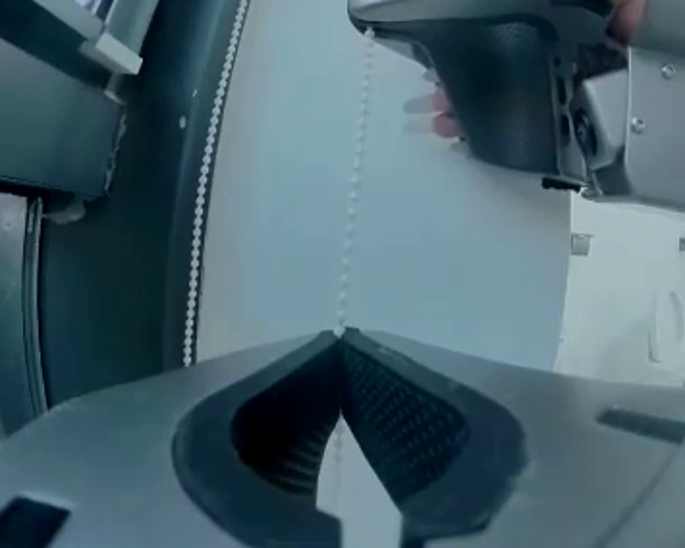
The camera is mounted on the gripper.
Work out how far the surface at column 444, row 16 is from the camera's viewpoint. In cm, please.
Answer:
7.9
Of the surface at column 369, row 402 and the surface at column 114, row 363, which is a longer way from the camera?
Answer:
surface at column 114, row 363
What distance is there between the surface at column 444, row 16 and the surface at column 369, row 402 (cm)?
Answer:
14.6
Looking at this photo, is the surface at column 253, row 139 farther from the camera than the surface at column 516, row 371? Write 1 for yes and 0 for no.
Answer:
1
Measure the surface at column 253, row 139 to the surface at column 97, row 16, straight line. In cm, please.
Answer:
11.9
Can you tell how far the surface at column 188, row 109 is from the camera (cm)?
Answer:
13.5
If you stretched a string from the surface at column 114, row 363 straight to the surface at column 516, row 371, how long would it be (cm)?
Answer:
21.8
